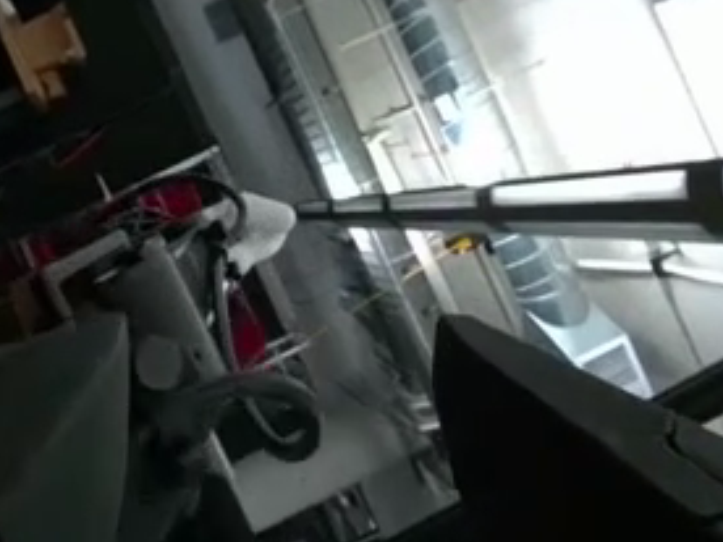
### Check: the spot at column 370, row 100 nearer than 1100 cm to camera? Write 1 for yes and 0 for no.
1

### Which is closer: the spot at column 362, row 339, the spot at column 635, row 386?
spot at column 635, row 386

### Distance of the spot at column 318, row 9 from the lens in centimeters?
455

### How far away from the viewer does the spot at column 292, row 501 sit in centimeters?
508

